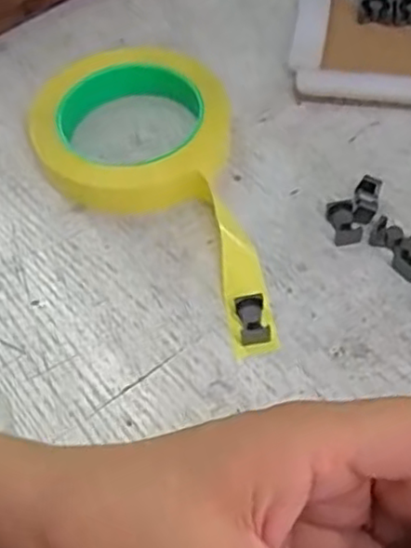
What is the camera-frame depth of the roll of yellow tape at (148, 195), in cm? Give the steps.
Edges: (28, 108), (278, 338)
True size across the line of sight ≈ 18.0 cm
Size in the image = √((278 − 28)² + (338 − 108)²) = 340 px
Focal length ≈ 670 px
Distance = focal length × true size ÷ size in the image = 670 × 18.0 ÷ 340 = 35.5 cm
